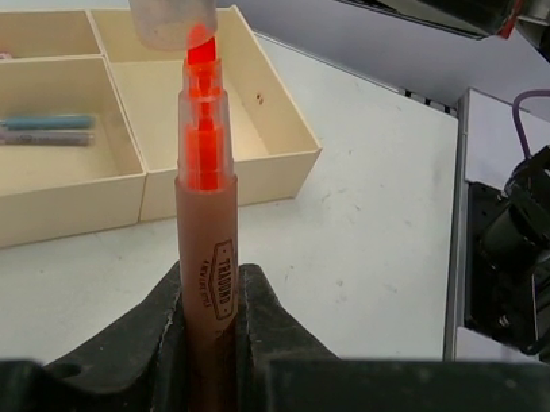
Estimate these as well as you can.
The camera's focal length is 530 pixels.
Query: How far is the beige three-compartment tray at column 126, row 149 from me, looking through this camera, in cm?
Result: 46.0 centimeters
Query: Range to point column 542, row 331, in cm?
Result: 53.6 centimeters
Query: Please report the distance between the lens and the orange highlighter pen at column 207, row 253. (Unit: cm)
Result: 9.4 centimeters
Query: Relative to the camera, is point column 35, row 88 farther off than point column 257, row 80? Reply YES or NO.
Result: NO
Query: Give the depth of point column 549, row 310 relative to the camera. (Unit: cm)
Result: 55.7 centimeters
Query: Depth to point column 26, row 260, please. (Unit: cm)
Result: 41.9 centimeters
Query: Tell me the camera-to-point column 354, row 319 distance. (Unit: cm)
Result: 48.1 centimeters
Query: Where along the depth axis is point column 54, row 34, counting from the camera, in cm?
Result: 52.4 centimeters
